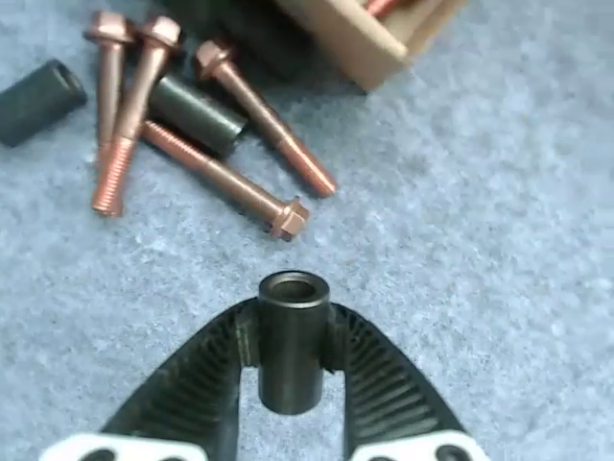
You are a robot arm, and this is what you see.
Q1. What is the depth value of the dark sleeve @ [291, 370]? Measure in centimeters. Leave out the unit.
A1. 11.6

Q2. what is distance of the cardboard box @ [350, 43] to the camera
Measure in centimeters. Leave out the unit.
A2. 14.2

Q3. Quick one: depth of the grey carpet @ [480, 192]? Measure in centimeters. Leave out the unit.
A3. 18.5

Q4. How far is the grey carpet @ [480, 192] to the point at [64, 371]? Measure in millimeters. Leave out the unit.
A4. 194

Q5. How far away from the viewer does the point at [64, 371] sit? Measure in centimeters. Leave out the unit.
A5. 18.7

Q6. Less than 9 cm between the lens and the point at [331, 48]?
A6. No.

